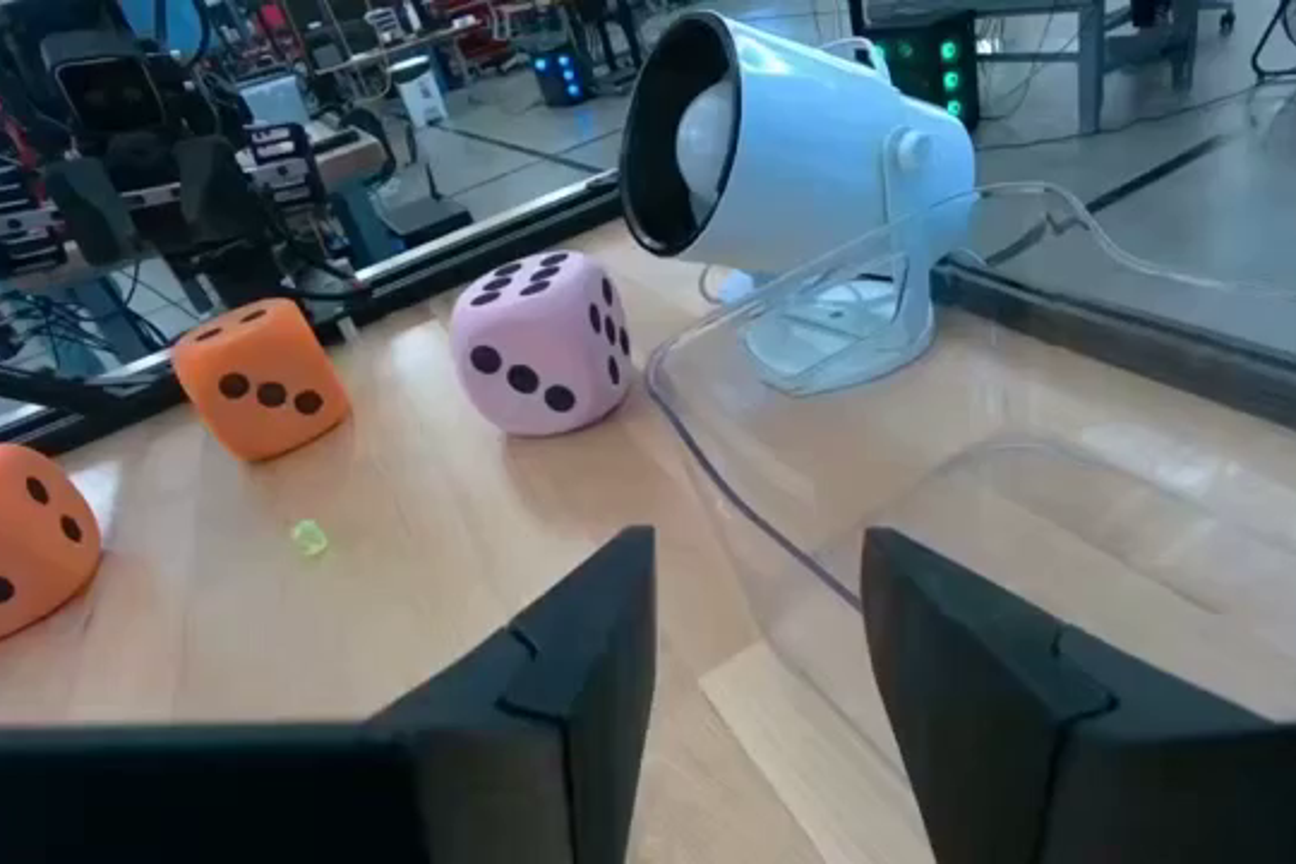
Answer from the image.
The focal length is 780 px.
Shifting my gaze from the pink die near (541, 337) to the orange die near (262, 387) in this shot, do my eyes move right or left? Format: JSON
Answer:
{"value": "left"}
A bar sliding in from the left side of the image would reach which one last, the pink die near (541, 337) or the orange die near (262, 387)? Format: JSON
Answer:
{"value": "the pink die"}
